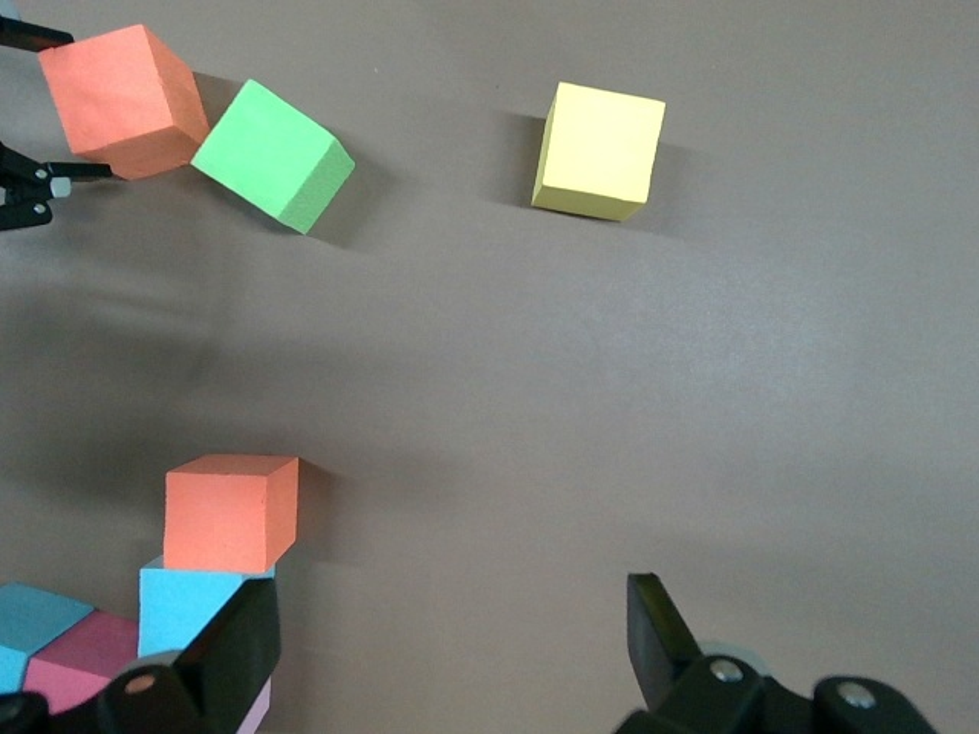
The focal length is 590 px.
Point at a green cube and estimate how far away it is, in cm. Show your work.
Location: (273, 156)
Endpoints: (247, 200), (306, 115)
Apparent size = √((306 − 247)² + (200 − 115)²) = 103 px
Real size ≈ 6.0 cm
Depth = focal length × real size / apparent size = 590 × 6.0 / 103 = 34.4 cm
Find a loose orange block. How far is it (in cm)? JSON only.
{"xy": [123, 98], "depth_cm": 33.4}
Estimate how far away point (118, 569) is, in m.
0.412
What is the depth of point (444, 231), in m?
0.403
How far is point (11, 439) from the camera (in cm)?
40.6
